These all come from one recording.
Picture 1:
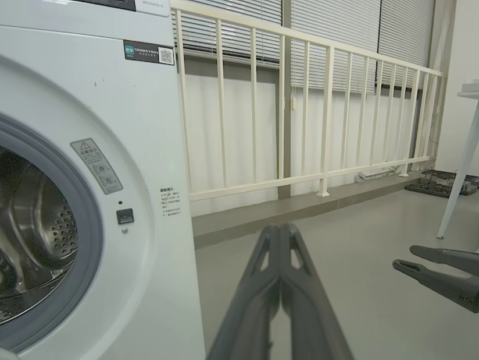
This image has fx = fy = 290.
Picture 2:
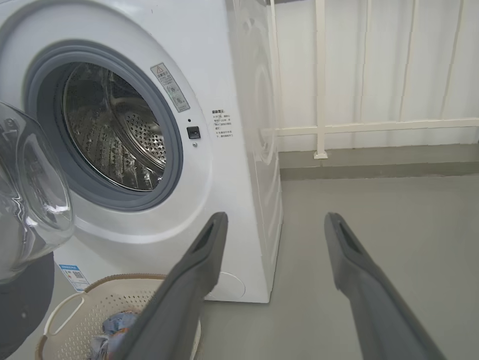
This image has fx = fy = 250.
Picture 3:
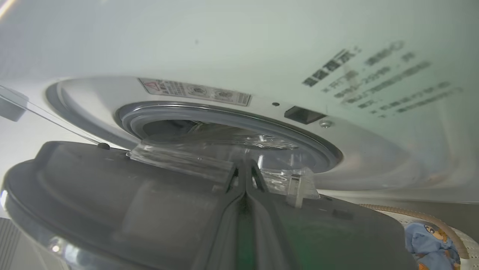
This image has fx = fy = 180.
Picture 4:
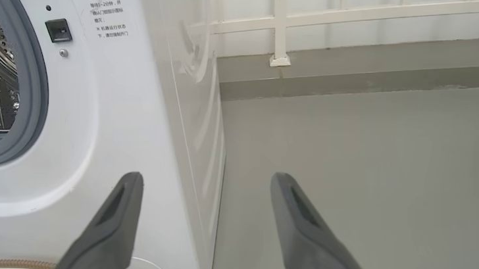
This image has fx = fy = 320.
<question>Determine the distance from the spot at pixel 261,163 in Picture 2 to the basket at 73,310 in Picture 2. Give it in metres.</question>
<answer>0.51 m</answer>
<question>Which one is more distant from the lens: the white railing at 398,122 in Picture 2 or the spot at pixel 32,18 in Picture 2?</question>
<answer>the white railing at 398,122 in Picture 2</answer>
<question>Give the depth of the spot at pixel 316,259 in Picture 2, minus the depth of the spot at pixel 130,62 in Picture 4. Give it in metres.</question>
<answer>0.43 m</answer>
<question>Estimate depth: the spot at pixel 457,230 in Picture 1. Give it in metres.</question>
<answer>1.37 m</answer>
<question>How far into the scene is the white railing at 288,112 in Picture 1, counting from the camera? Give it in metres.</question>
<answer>1.54 m</answer>
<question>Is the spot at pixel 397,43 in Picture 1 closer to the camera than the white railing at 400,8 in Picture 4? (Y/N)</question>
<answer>N</answer>
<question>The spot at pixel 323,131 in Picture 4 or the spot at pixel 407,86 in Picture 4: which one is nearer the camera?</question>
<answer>the spot at pixel 323,131 in Picture 4</answer>
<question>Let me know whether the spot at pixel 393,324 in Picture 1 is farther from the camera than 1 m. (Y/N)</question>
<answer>N</answer>
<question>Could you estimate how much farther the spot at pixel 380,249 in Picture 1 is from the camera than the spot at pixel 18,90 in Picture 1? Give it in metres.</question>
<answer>0.85 m</answer>
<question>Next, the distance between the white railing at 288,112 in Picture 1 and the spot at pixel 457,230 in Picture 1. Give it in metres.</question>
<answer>1.13 m</answer>
